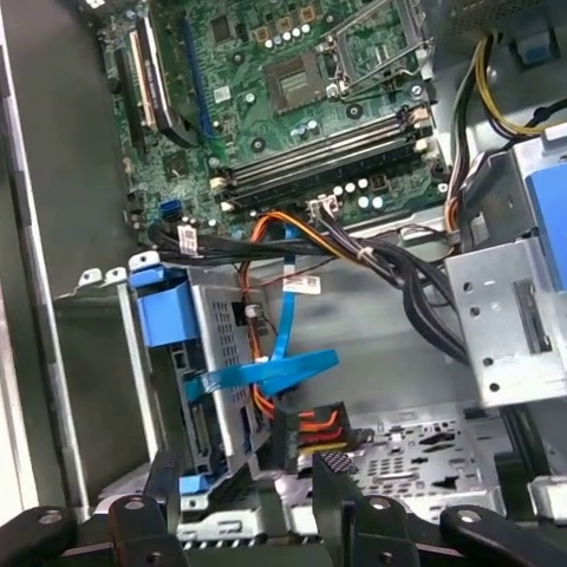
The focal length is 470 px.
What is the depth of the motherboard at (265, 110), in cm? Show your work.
Real span: about 25.3 cm
Edges: (118, 128), (427, 92)
Apparent span = sqrt((427 - 118)^2 + (128 - 92)^2) = 311 px
Depth = focal length * real span / apparent span = 470 * 25.3 / 311 = 38.2 cm
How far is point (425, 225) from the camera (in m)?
0.333
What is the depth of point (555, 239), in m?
0.169
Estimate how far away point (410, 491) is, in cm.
20.5
